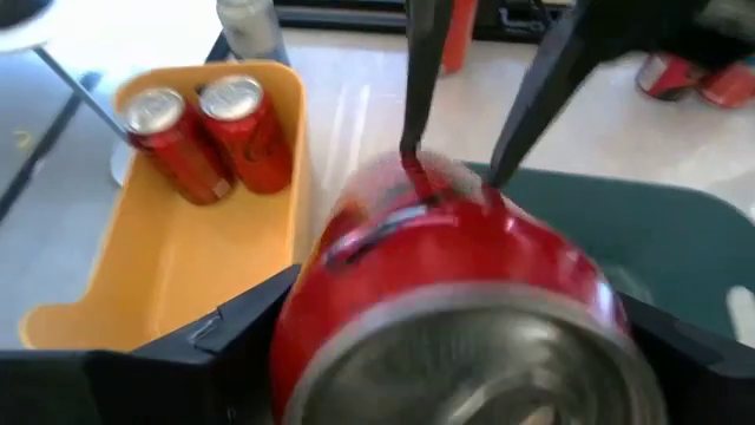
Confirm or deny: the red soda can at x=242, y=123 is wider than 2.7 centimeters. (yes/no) Yes
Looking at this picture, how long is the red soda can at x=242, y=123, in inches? Around 4.9 inches
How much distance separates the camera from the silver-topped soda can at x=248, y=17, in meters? Around 0.426 meters
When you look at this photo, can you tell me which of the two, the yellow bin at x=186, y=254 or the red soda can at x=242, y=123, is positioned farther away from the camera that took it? The yellow bin
